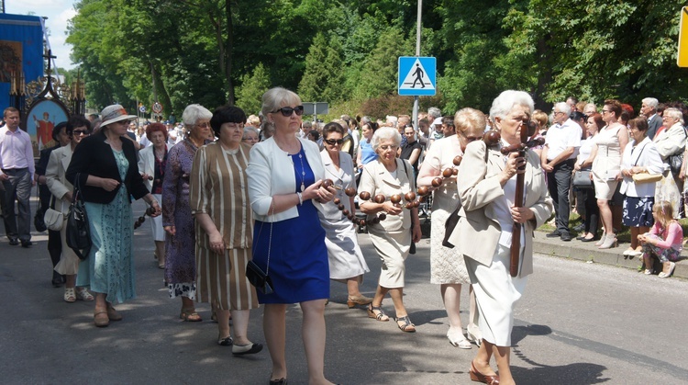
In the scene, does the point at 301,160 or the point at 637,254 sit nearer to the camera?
the point at 301,160

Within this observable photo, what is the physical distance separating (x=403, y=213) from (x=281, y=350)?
7.20 feet

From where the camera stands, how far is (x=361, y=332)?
6.94m

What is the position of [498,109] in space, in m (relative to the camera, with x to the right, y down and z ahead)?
(0.96, -0.51, 4.96)

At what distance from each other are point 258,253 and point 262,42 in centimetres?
5165

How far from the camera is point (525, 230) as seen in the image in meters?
5.02

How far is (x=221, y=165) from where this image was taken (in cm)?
619

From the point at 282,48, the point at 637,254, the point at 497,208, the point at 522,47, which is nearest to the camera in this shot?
the point at 497,208

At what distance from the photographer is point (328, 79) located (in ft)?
157

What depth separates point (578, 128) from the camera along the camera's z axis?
462 inches

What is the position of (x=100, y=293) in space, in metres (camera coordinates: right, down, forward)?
(-2.18, 0.90, 7.16)

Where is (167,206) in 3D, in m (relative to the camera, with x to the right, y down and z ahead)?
(-1.49, 0.12, 6.77)

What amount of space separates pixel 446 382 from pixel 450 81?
3615cm

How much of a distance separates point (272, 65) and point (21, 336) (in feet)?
167

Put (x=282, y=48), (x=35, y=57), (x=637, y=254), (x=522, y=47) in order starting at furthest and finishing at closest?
(x=282, y=48) > (x=522, y=47) > (x=35, y=57) > (x=637, y=254)

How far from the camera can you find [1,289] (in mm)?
8773

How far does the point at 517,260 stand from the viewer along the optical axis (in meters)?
4.86

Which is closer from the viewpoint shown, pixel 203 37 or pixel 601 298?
pixel 601 298

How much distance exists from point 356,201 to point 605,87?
8104mm

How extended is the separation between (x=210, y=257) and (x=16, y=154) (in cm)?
746

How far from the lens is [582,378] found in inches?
220

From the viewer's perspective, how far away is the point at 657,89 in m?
18.5

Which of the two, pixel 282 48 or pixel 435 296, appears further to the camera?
pixel 282 48
